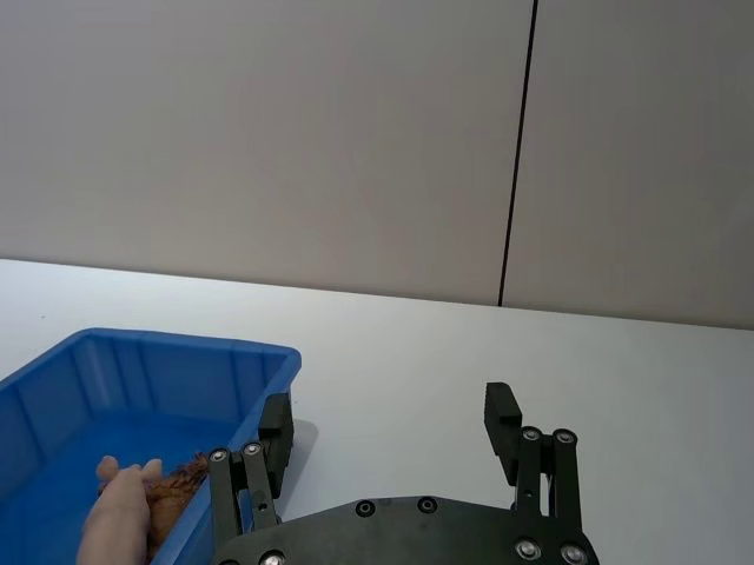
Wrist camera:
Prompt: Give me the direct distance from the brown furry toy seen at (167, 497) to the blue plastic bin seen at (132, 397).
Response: roughly 13.2 centimetres

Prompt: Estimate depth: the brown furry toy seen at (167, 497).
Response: Maybe 25.7 centimetres.

